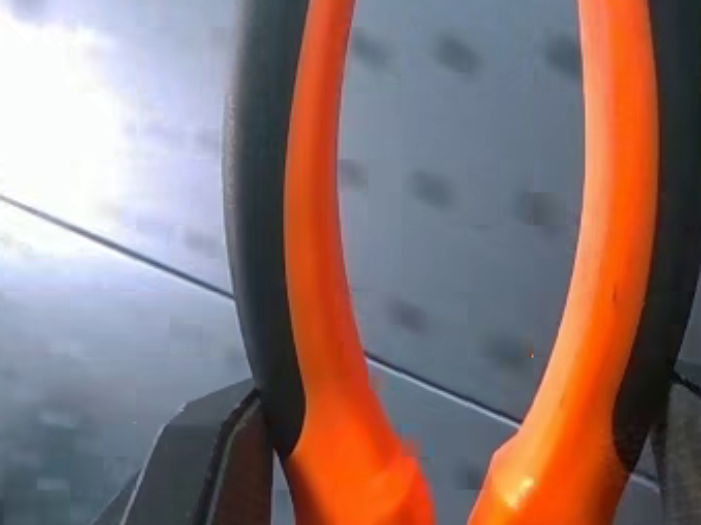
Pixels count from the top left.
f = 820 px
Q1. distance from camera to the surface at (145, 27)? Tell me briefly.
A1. The surface at (145, 27) lies at roughly 23.4 cm from the camera.

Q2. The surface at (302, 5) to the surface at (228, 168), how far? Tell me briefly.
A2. The surface at (228, 168) lies at a distance from the surface at (302, 5) of about 1.8 cm.

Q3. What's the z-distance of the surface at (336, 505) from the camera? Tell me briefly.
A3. The distance from the camera to the surface at (336, 505) is 8.6 cm.

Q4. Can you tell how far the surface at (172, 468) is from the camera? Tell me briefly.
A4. The distance from the camera to the surface at (172, 468) is 7.7 cm.

